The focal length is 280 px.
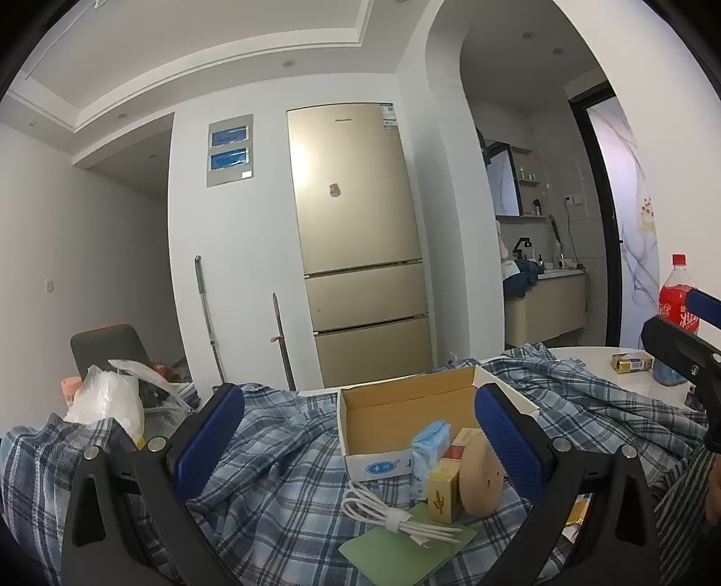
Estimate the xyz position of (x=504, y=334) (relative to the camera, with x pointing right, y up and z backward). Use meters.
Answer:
(0.806, -0.169, -1.406)

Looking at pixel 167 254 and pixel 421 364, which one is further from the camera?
pixel 167 254

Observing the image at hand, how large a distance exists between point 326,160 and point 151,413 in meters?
1.140

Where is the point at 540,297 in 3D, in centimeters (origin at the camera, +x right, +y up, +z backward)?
(105.7, 3.8, -137.8)

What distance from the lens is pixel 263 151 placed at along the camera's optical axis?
59.78 inches

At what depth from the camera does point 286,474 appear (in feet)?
0.908

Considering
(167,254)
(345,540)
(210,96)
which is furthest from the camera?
(167,254)

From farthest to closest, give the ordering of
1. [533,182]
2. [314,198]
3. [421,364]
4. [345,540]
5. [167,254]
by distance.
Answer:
[167,254] > [533,182] > [421,364] > [314,198] > [345,540]

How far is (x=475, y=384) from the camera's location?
440 millimetres

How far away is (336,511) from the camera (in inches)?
8.56

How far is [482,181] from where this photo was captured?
1294 mm

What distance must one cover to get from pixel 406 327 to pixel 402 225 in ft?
1.497

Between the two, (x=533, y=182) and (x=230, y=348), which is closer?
(x=230, y=348)

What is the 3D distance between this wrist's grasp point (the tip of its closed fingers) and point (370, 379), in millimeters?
1147

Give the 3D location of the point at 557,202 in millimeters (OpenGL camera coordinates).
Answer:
(1623, 836, -1744)

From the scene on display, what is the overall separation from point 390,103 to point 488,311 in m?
1.196

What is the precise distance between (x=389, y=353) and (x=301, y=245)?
60.8 cm

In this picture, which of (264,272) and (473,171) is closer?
(473,171)

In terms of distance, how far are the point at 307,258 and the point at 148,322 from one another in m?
2.786

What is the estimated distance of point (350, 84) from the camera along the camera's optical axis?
1.544m

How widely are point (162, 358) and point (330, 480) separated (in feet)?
11.709

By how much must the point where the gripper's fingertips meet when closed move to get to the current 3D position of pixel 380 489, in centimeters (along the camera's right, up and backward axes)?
(2.1, -15.7, -11.0)

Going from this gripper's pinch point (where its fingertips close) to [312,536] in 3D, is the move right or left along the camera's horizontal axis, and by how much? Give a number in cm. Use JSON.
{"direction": "left", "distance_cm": 4.4}

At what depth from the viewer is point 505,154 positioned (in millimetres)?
1745

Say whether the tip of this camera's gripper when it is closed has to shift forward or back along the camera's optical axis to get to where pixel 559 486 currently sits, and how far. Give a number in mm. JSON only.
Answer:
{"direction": "back", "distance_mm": 86}

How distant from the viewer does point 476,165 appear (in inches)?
50.38

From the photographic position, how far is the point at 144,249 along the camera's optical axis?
8.654 feet
